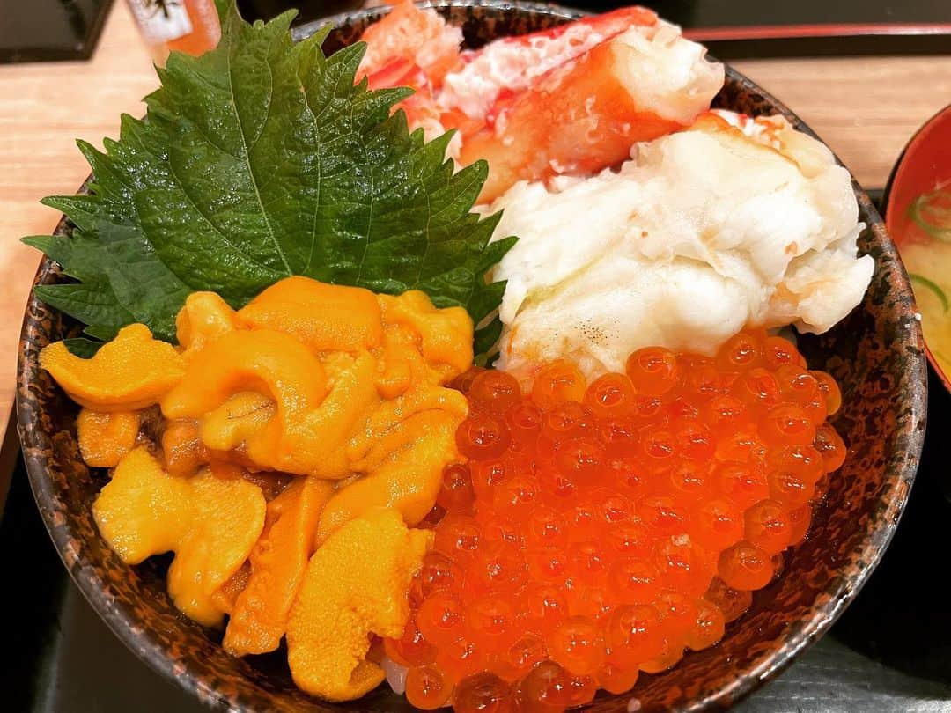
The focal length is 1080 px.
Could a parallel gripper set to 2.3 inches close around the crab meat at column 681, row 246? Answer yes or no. yes
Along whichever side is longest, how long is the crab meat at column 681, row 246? 2.2 inches
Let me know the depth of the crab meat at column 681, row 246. 6.4 inches
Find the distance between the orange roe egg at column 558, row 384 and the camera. 6.0 inches
